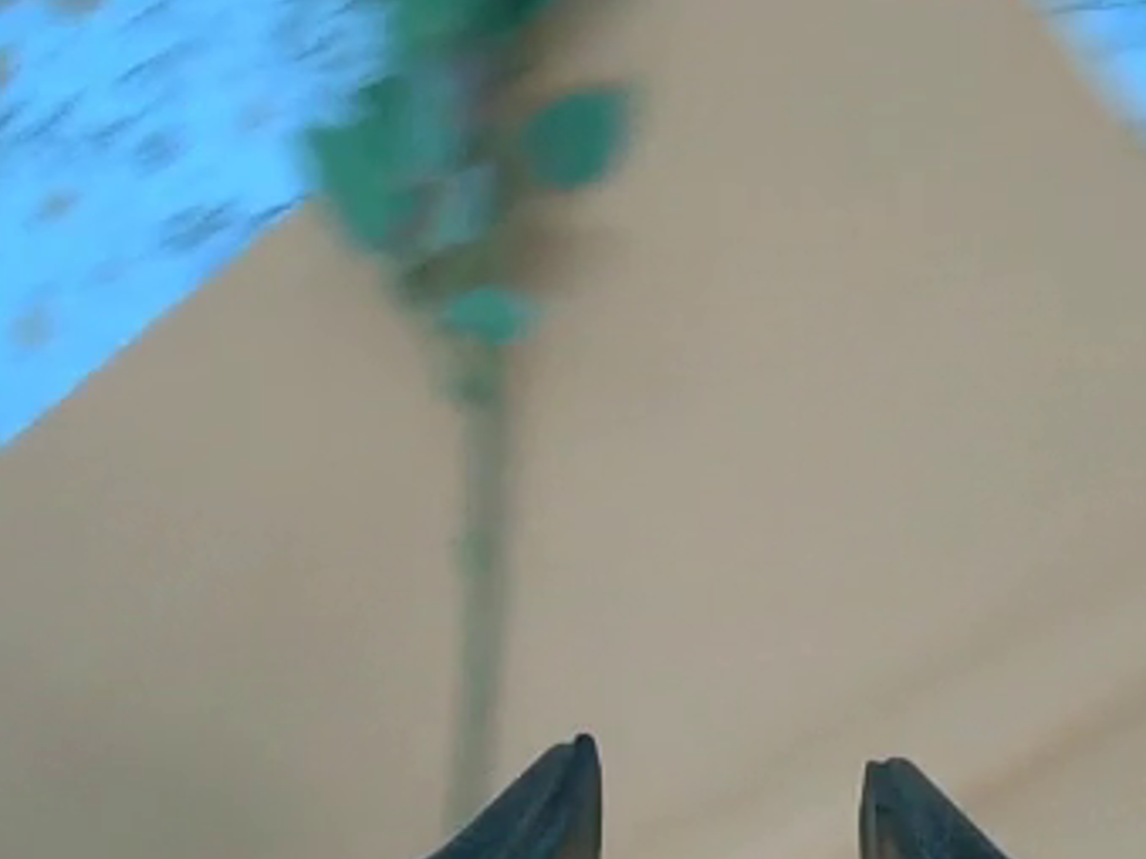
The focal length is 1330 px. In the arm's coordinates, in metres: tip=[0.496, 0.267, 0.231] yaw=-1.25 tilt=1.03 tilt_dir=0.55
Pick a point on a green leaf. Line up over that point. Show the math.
Green leaf: at (576, 140)
Going straight down, the gripper lands at: (1022, 775)
Error right in the image ≈ -0.134 m
Error up in the image ≈ 0.197 m
Image right, in the arm's axes = (cos(yaw), sin(yaw)) = (cos(-1.25), sin(-1.25)) = (0.315, -0.949)
Image up, in the arm's axes = (-sin(yaw), cos(yaw)) = (0.949, 0.315)
Move = error right × image right + error up × image up = -0.134 × (0.315, -0.949) + 0.197 × (0.949, 0.315) = (0.145, 0.189) m
Target = tip + move = (0.496, 0.267) + (0.145, 0.189) = (0.641, 0.456) m
Distance to move = √(0.145² + 0.189²) = 0.238 m
Lined up already (within 0.02 m)? 0.238 ≥ 0.02, so no
